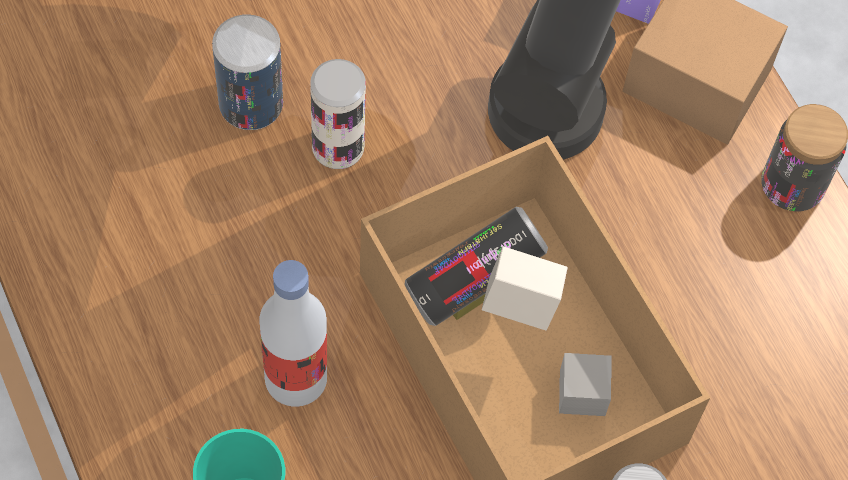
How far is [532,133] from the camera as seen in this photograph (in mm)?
1947

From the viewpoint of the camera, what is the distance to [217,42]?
1.878 m

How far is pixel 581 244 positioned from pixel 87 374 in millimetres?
491

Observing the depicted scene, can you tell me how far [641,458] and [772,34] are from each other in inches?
18.08

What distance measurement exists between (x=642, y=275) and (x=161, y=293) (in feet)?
1.558

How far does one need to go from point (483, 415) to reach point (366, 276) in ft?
0.585

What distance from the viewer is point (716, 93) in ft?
6.312

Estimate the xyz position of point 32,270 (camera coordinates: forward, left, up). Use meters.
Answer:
(1.898, 0.384, -0.030)

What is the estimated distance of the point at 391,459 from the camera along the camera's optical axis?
1827 millimetres

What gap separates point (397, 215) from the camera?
5.982 feet

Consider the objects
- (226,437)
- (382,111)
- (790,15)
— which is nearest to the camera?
(226,437)

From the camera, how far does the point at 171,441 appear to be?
5.990ft

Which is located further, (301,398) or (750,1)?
(750,1)

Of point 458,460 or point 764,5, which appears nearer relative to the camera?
point 458,460

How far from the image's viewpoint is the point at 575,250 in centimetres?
190.1

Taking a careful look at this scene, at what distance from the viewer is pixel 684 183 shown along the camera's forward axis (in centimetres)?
196.9

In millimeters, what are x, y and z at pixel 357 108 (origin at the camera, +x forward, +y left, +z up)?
(1861, 64, 126)
